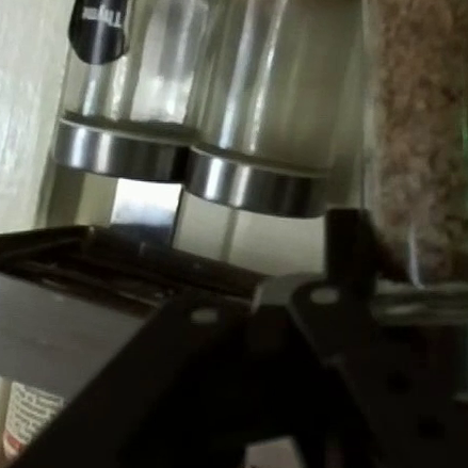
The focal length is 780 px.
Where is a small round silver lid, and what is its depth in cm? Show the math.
Position in the image: (246, 186)
Edges: (186, 172), (324, 202)
Size in pixels = sqrt((324 - 186)^2 + (202 - 172)^2) = 141 px
Real size: about 4.2 cm
Distance from the camera = focal length * real size / size in pixels = 780 * 4.2 / 141 = 23.2 cm
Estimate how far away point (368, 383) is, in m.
0.10
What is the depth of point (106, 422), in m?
0.10
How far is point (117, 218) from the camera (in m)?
0.28
